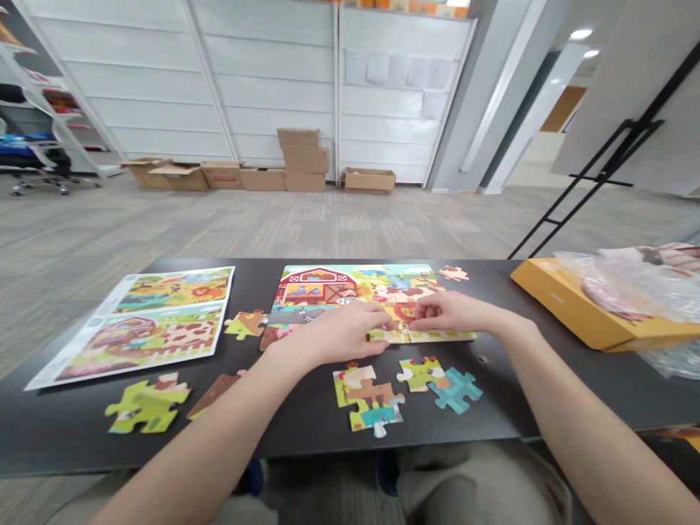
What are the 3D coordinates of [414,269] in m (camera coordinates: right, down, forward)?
(0.138, 0.020, 0.475)

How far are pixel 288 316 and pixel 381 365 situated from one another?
0.166 meters

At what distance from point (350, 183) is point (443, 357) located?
267.8cm

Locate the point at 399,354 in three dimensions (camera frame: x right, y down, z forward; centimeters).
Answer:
(6.8, 16.9, 30.7)

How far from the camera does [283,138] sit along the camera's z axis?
87.05 inches

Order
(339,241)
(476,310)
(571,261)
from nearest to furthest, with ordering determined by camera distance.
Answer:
(476,310) → (571,261) → (339,241)

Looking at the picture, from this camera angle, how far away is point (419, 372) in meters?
0.281

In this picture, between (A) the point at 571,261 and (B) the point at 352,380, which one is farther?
(A) the point at 571,261

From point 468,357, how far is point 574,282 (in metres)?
0.267

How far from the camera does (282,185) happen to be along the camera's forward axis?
8.285ft

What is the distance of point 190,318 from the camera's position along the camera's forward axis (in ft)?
1.159

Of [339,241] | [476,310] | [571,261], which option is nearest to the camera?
[476,310]

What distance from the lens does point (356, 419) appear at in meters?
0.235

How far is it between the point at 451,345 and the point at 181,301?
445 mm

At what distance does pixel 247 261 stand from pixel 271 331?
4.113 ft

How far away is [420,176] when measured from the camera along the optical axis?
2802 mm

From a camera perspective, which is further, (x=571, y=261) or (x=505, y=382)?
(x=571, y=261)

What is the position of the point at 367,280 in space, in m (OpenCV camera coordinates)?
(0.035, 0.046, 0.438)

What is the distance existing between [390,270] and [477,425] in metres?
0.323

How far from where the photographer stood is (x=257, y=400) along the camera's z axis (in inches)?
7.70

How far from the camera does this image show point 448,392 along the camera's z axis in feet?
0.857

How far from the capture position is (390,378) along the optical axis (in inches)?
10.81
